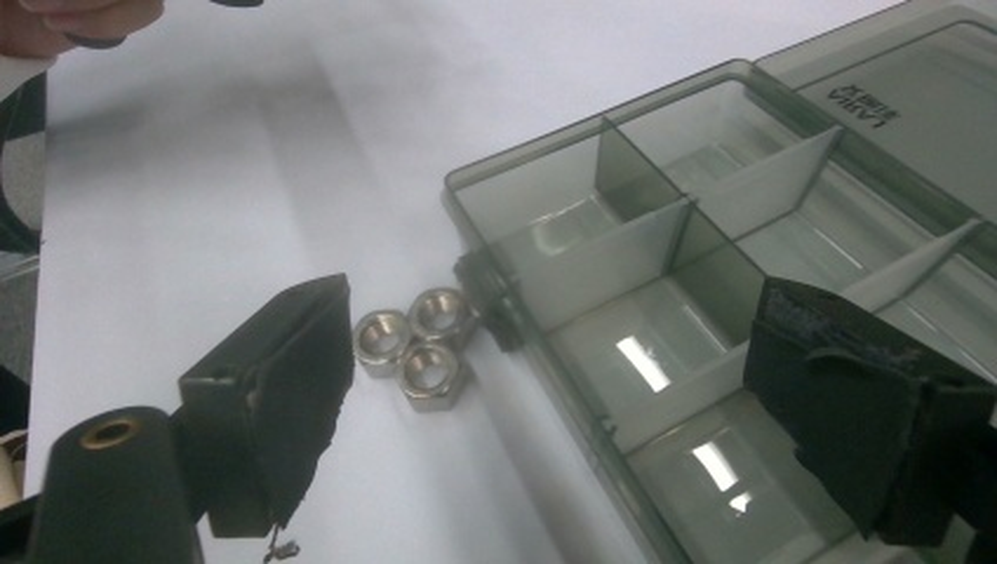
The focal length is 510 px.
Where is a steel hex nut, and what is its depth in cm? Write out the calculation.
Position in the image: (433, 370)
Opposite edges: (435, 344), (435, 410)
Size in the image = 410 − 344 = 66 px
Real size ≈ 2.2 cm
Distance = focal length × real size ÷ size in the image = 510 × 2.2 ÷ 66 = 17.0 cm
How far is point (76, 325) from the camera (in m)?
0.206
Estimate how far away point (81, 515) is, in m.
0.050
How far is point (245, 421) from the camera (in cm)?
6.3
